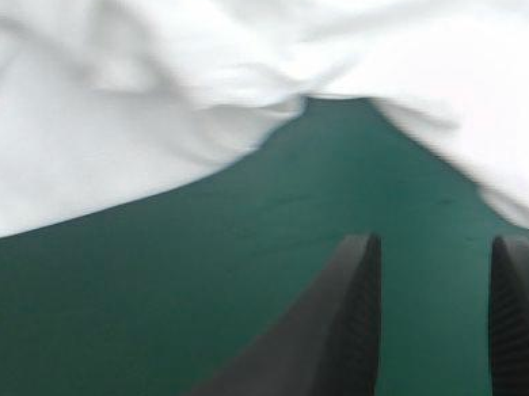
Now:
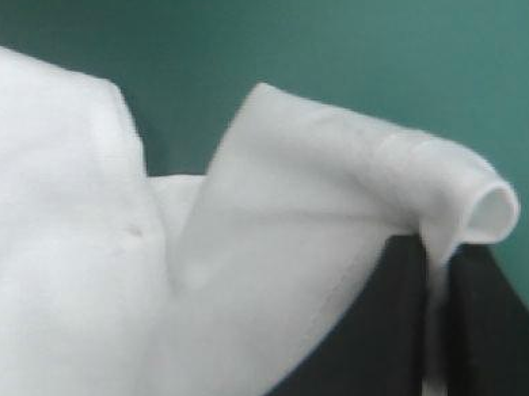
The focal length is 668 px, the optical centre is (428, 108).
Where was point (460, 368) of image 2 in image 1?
on the gripper
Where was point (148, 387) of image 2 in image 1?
out of view
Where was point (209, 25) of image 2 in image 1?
out of view
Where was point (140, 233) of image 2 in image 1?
out of view
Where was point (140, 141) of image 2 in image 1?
out of view
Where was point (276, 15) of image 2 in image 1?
out of view
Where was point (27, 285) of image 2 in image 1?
out of view
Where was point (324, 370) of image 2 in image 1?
on the gripper
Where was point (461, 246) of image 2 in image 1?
on the gripper
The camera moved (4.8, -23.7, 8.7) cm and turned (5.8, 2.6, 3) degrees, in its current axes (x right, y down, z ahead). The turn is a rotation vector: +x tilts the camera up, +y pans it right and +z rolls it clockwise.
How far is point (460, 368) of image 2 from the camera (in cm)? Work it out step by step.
Same point in image 1: it moves with the camera, so can't triangulate
Depth ≈ 9.1 cm
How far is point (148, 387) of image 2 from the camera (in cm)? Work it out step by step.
Same point in image 1: out of view, so can't triangulate
Depth ≈ 16.7 cm
